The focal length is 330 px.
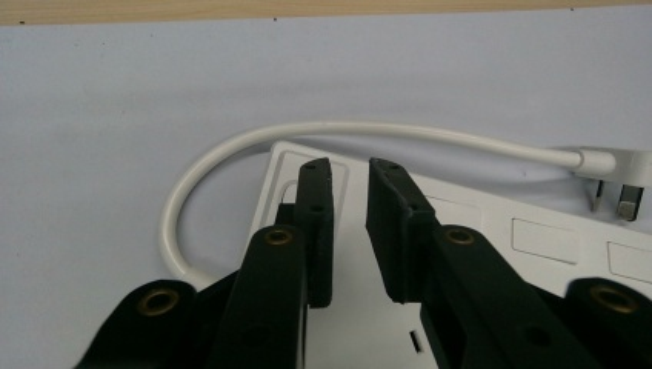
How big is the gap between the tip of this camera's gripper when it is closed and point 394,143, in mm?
71

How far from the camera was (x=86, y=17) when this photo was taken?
7.80 inches

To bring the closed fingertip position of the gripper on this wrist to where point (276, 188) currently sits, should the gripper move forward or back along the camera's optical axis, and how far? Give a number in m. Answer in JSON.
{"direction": "forward", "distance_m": 0.021}

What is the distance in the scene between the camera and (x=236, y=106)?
0.557 ft

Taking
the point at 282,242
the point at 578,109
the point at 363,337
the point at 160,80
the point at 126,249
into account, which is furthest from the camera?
the point at 578,109

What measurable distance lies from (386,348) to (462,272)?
7.2 cm

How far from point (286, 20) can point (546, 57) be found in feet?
0.530

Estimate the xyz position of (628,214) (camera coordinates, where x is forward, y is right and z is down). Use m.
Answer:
(0.163, 0.149, 0.015)

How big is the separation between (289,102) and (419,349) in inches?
5.03

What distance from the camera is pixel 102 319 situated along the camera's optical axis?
0.435 feet

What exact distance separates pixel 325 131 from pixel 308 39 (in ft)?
0.217

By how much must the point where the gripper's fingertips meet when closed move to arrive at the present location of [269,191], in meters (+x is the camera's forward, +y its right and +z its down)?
(0.021, -0.032, 0.001)

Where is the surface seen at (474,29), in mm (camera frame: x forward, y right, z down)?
(206, 92, -96)

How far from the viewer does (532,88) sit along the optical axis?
0.198 m

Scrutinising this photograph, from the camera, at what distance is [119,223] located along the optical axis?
145mm

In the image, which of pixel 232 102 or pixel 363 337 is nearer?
pixel 363 337

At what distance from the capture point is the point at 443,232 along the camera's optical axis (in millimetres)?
76

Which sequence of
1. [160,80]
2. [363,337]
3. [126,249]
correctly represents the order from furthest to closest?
[160,80] → [126,249] → [363,337]

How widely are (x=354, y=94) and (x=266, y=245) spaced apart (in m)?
0.129

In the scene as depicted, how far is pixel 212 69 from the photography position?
0.574 feet

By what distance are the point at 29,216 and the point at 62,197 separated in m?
0.014

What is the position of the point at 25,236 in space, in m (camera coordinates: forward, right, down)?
(0.139, -0.126, 0.021)

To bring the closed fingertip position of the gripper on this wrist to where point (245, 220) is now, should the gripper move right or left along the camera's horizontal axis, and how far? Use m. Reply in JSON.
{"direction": "left", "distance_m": 0.047}

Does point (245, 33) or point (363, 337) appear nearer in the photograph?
point (363, 337)

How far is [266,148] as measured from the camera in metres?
0.165

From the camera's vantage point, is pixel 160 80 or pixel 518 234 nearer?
pixel 518 234

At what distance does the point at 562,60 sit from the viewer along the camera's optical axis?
207mm
